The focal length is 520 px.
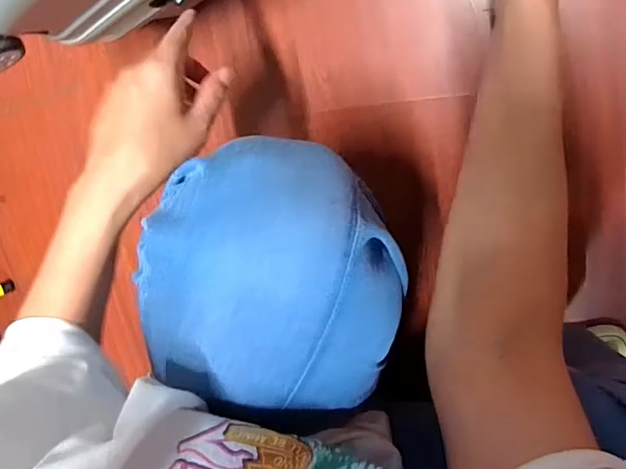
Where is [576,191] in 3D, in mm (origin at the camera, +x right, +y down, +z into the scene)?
(277, -41, 491)

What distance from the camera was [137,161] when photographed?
297 mm

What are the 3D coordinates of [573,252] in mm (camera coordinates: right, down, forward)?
(285, 22, 515)

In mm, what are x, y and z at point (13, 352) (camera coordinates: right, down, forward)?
(-193, 81, 292)

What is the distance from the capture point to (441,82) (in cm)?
49.1

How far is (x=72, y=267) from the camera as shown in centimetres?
29.3

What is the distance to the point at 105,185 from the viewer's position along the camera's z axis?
29.2 cm

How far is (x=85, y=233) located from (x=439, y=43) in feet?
1.228

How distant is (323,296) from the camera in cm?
23.6

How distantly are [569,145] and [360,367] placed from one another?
333mm

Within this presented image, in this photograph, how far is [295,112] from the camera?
1.861ft

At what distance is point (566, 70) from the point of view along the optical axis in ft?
1.468

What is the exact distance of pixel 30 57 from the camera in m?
0.672

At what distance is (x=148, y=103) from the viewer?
0.306 metres
